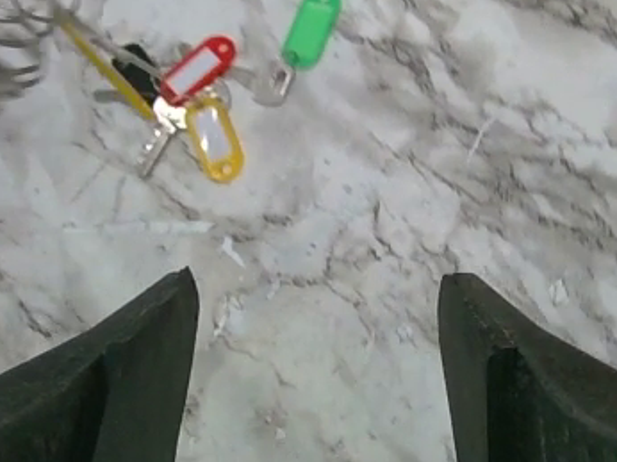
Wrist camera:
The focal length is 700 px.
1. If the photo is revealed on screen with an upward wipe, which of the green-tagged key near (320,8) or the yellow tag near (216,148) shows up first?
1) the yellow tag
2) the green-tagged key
1) the yellow tag
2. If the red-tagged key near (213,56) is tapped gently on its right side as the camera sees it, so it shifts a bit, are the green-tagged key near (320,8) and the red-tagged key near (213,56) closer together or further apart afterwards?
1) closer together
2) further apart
2) further apart
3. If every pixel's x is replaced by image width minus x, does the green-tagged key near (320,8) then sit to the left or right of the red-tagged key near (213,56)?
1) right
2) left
2) left
